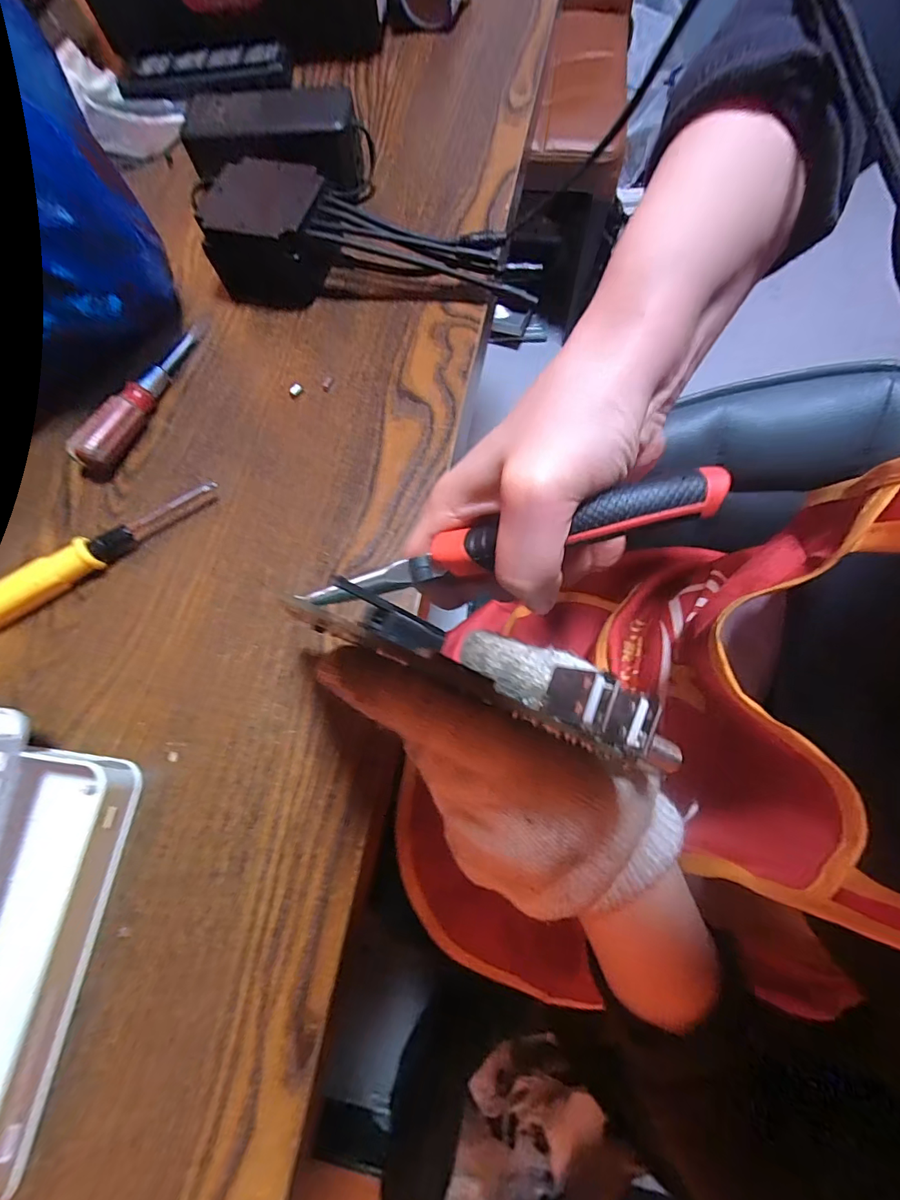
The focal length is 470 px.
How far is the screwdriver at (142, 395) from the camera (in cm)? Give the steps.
Opposite edges: (199, 331), (80, 468)
True size across the line of sight ≈ 12.4 cm
Size in pixels = √((199 − 80)² + (468 − 331)²) = 181 px
Depth = focal length × true size ÷ size in pixels = 470 × 12.4 ÷ 181 = 32.2 cm
